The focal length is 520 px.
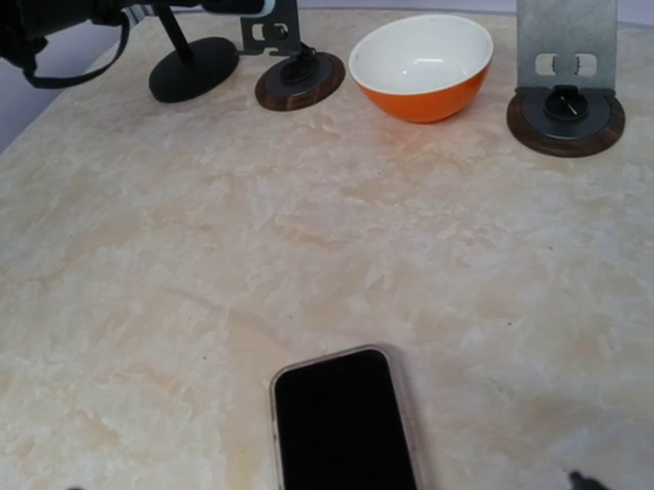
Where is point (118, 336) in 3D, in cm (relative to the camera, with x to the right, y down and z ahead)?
(-15.4, 6.9, 37.4)

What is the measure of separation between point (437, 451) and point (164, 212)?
1.004ft

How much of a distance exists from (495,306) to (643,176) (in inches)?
6.05

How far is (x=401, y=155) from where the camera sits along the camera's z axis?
1.352 feet

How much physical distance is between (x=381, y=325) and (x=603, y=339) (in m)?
0.133

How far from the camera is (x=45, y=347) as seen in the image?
38.8cm

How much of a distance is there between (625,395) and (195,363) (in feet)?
0.868

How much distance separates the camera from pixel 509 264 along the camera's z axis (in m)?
0.323

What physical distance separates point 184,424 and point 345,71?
36.3 centimetres

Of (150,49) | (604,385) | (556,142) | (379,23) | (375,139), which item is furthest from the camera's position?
(150,49)

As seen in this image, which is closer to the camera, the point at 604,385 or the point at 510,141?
the point at 604,385

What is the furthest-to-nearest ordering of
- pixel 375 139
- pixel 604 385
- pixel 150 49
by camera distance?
pixel 150 49 → pixel 375 139 → pixel 604 385

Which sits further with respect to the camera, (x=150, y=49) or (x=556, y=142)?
(x=150, y=49)

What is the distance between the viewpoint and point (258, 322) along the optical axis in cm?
34.9

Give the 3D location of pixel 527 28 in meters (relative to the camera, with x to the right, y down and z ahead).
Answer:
(0.142, -0.150, 0.330)

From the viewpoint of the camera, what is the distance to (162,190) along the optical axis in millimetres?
468

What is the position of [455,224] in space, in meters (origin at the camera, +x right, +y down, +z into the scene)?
(0.092, -0.015, 0.355)

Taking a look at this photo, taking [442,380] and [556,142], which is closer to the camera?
[442,380]

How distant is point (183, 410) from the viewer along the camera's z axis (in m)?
0.321

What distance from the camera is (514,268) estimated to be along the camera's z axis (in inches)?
12.61

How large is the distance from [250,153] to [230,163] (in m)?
0.021

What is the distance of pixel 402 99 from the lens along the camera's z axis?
378 millimetres

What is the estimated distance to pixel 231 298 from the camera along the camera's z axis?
0.368 m
